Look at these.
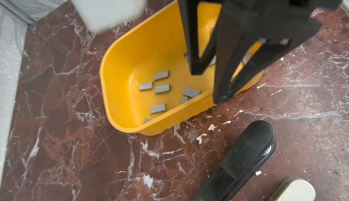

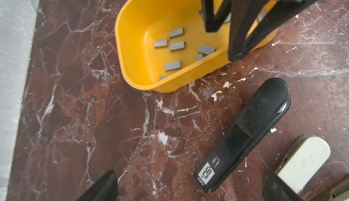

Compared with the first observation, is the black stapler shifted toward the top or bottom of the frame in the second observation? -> top
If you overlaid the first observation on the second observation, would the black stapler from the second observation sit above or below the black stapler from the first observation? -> above
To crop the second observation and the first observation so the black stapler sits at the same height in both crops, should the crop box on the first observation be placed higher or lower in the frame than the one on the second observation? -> lower
